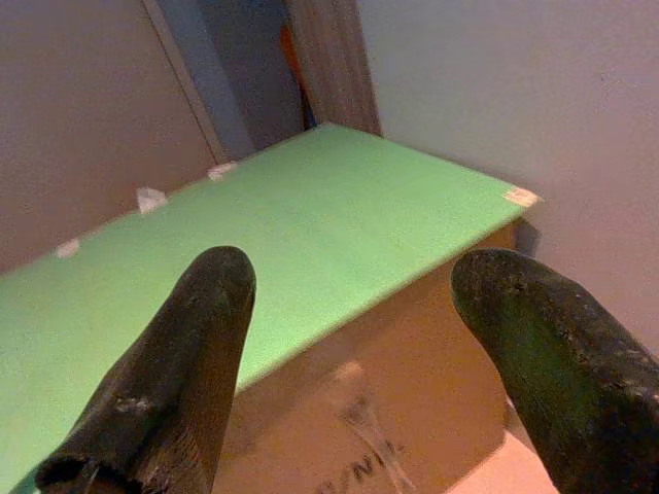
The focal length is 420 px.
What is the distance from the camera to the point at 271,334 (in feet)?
1.230

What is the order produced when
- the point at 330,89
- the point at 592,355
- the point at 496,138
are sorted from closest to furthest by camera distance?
the point at 592,355
the point at 496,138
the point at 330,89

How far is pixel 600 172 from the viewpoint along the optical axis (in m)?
0.385

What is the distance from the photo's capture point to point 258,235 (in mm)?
524

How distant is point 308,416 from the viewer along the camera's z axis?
16.23 inches

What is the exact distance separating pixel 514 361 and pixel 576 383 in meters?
0.018

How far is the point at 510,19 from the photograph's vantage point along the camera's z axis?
0.384m

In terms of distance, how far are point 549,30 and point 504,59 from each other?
0.174 ft

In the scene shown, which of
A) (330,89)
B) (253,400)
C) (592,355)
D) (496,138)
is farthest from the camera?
(330,89)

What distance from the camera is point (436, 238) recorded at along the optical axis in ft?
1.410

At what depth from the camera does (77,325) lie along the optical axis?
46.8cm

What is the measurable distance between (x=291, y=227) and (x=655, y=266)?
1.233 feet

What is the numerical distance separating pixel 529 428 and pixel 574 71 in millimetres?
380

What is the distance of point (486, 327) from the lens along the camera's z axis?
3.59 inches

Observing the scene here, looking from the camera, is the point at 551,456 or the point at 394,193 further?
the point at 394,193

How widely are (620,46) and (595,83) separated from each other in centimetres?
3.3

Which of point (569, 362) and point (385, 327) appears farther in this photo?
point (385, 327)

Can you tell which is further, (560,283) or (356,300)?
(356,300)

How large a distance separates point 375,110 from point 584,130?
33.9cm

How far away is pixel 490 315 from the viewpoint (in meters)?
0.089

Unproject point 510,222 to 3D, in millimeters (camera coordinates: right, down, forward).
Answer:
(190, -21, 438)

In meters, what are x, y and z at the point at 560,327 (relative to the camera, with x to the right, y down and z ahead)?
(0.038, 0.014, 0.068)

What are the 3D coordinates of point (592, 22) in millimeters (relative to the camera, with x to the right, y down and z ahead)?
(207, -174, 328)
